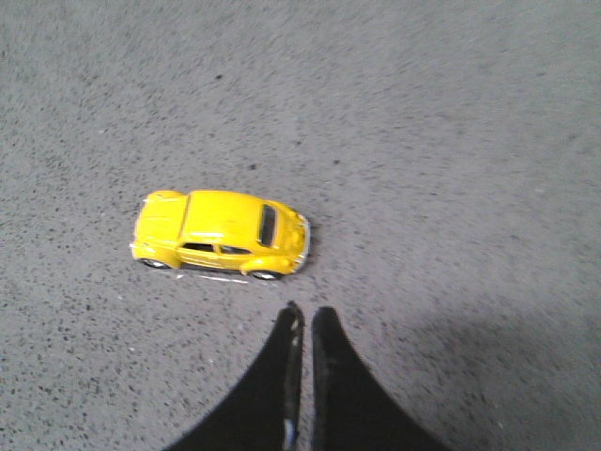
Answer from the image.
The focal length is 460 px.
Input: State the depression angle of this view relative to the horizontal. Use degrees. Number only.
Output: 63
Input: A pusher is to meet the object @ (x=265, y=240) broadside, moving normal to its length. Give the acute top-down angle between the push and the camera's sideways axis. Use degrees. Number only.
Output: 78
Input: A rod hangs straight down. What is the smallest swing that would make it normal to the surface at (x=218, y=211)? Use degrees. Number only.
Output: 1
